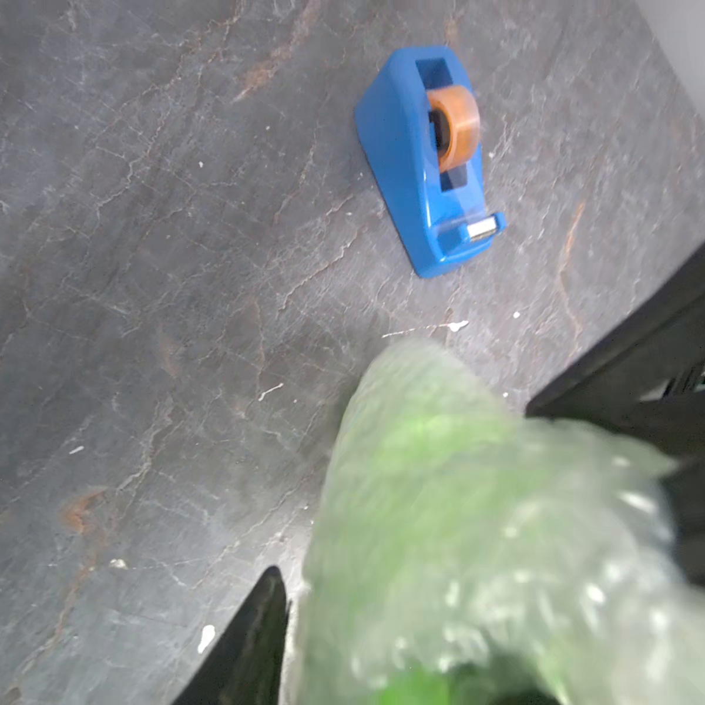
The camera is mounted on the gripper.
### Measure the gap from the fingertips to the orange tape roll at [450, 101].
9 in.

